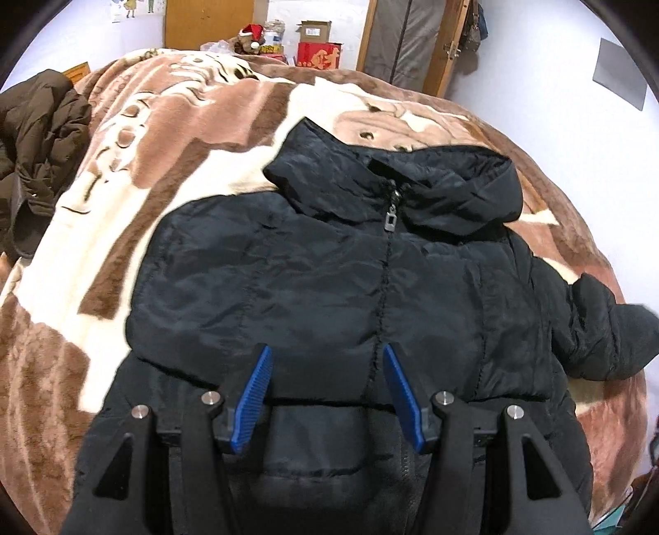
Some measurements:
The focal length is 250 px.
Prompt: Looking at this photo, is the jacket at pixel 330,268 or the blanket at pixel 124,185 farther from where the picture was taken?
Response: the blanket

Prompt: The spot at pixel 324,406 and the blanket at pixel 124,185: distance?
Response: 17.0 in

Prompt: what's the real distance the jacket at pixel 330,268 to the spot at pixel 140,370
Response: 6.8 in

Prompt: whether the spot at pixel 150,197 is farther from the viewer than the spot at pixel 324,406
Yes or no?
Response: yes

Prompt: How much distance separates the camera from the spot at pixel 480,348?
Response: 7.0 in

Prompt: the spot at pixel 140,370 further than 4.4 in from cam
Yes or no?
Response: yes

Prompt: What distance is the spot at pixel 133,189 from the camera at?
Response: 12.0 in

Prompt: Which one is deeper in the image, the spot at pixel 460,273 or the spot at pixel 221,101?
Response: the spot at pixel 221,101

